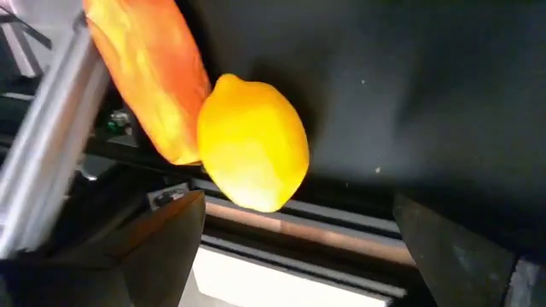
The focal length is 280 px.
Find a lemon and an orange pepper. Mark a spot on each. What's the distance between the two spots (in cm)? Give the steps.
Lemon: pixel (254, 153), depth ≈ 12.6 cm
Orange pepper: pixel (150, 81), depth ≈ 12.9 cm
Offset in the image plane ≈ 6.0 cm
Depth offset = 12.9 − 12.6 = 0.3 cm
Straight-line distance = √(offset in the image plane² + depth offset²) = √(6.0² + 0.3²) = 6.0 cm
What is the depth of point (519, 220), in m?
0.139
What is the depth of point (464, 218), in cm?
7.9
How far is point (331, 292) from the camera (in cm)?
20.9
